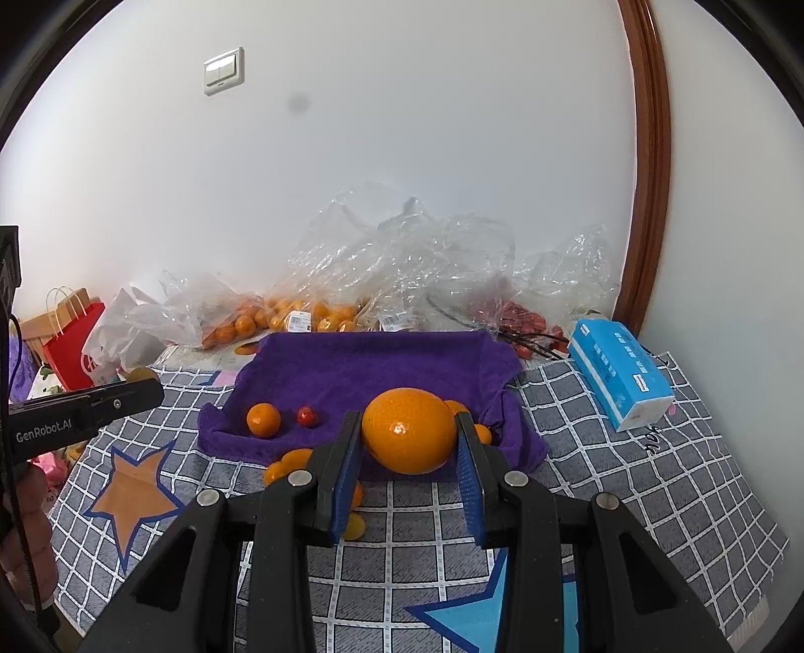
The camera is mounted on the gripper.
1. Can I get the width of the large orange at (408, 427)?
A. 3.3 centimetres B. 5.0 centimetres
A. 3.3 centimetres
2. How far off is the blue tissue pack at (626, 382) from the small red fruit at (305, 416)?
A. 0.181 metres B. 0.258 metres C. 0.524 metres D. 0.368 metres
D. 0.368 metres
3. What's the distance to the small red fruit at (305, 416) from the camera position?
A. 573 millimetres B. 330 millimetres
B. 330 millimetres
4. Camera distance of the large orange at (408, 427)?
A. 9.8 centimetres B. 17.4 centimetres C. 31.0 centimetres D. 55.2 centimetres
A. 9.8 centimetres
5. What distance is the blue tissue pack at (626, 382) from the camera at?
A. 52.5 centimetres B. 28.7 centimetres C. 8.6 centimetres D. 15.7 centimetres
B. 28.7 centimetres
